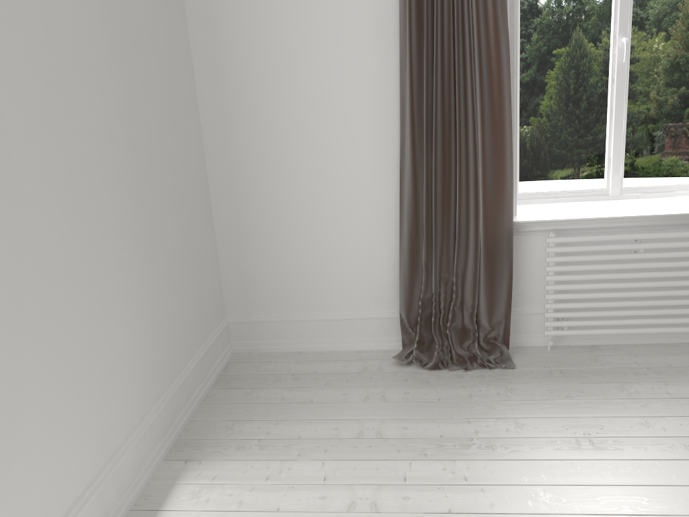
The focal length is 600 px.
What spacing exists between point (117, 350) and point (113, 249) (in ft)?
1.14

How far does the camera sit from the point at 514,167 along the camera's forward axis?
9.47ft

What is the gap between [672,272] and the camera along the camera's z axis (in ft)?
9.24

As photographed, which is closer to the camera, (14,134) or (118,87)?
(14,134)

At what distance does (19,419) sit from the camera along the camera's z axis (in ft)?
5.07

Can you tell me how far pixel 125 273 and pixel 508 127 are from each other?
1.75 metres

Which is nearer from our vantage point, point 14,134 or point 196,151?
point 14,134

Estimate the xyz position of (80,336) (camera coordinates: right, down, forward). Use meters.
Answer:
(-0.81, 0.24, 1.84)

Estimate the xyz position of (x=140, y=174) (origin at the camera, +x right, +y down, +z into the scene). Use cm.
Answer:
(-78, -32, 228)

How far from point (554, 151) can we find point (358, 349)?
1480mm

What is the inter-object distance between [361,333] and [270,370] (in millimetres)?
520

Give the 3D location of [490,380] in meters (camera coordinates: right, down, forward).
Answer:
(0.68, 0.56, 2.76)

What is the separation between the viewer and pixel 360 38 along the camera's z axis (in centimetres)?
278

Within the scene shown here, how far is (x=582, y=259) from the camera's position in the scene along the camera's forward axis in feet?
9.32

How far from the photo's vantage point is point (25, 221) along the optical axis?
160 centimetres

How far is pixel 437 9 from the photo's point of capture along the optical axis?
258 cm

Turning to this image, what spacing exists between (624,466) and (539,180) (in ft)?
5.30

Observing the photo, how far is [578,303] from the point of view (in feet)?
9.52

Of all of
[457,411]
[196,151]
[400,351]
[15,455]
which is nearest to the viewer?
[15,455]

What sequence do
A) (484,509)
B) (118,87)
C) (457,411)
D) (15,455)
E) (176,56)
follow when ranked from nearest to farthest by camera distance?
1. (15,455)
2. (484,509)
3. (118,87)
4. (457,411)
5. (176,56)

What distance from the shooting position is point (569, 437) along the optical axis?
2.27 meters

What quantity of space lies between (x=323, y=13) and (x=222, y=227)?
1.17 metres

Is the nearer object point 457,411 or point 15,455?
point 15,455
